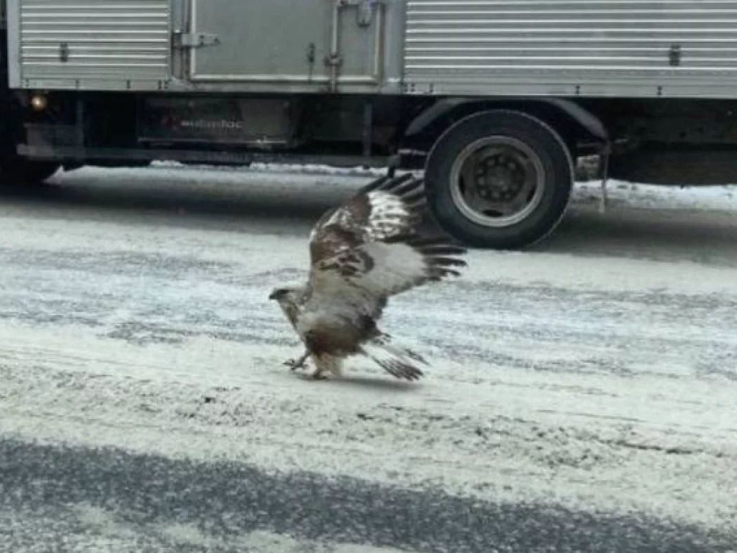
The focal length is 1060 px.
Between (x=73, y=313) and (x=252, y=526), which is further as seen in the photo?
(x=73, y=313)

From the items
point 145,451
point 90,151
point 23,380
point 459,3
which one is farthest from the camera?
point 90,151

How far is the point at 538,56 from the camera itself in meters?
7.60

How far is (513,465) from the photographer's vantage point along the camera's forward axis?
12.3 feet

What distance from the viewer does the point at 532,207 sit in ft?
26.1

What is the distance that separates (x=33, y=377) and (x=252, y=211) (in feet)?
17.4

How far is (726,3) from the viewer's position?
7169 millimetres

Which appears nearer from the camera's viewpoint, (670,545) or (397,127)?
(670,545)

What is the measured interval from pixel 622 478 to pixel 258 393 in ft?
5.02

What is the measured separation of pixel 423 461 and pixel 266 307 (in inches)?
91.8

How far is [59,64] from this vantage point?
875 centimetres

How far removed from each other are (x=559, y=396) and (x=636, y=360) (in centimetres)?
77

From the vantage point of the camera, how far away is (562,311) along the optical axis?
5.99 meters

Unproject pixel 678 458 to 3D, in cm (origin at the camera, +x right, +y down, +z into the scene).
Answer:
(111, 65, 381)

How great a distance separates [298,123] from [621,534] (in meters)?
5.94

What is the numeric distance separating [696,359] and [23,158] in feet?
23.5

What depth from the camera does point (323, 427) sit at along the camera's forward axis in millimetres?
4058

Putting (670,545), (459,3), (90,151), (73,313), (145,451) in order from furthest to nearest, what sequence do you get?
(90,151) → (459,3) → (73,313) → (145,451) → (670,545)

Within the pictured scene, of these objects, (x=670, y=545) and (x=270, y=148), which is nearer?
(x=670, y=545)

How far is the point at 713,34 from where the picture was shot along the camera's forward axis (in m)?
7.22

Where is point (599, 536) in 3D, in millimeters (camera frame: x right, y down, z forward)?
(711, 800, 3260)

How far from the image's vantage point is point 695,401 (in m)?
4.43

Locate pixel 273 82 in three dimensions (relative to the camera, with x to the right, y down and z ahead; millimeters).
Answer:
(-741, -1509, 8255)
